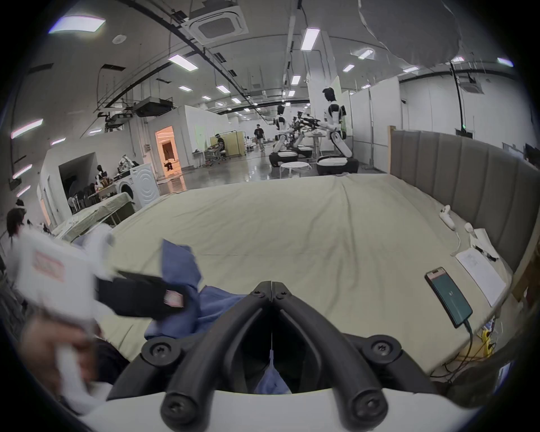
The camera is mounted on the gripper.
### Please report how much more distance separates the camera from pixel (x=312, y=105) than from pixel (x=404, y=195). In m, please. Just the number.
4.35

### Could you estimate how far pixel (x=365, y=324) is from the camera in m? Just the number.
0.20

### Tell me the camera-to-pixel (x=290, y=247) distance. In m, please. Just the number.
0.43

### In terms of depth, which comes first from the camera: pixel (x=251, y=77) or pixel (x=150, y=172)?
pixel (x=150, y=172)

